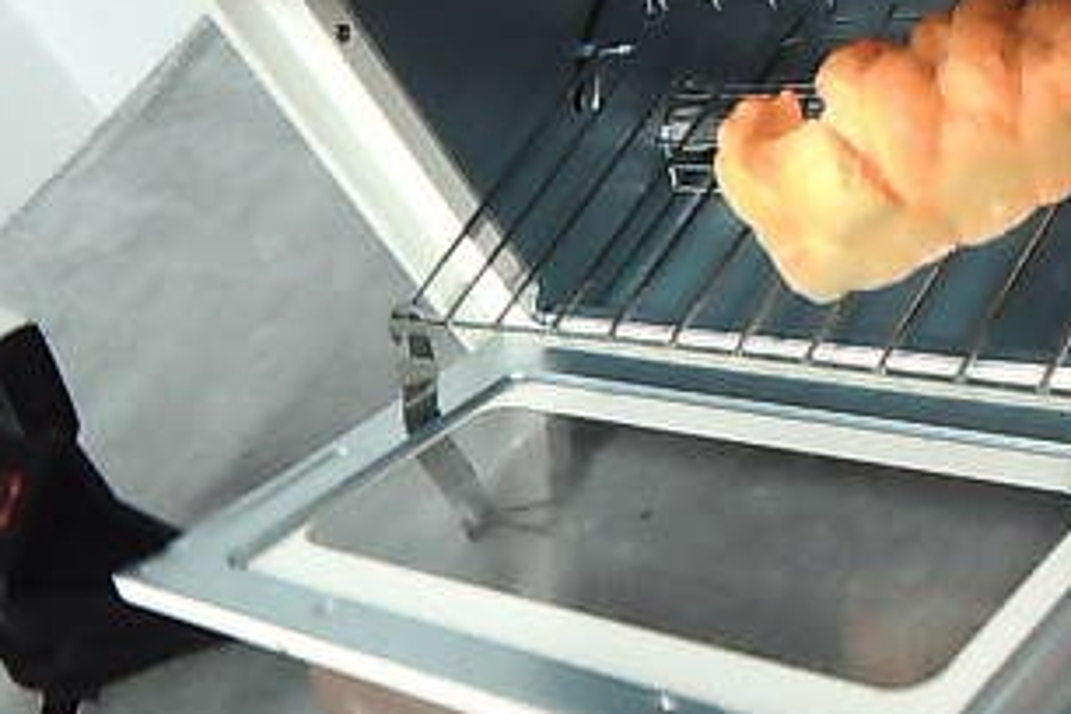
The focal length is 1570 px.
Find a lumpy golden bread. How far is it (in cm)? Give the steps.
Location: (960, 127)
Edge pixels: (895, 43), (981, 238)
Apparent size = √((981 − 895)² + (238 − 43)²) = 213 px
True size ≈ 5.2 cm
Distance = focal length × true size / apparent size = 1570 × 5.2 / 213 = 38.3 cm
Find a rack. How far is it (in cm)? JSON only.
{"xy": [603, 239], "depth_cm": 56.6}
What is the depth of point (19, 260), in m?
0.860
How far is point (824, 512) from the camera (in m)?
0.501
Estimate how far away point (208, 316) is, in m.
0.739
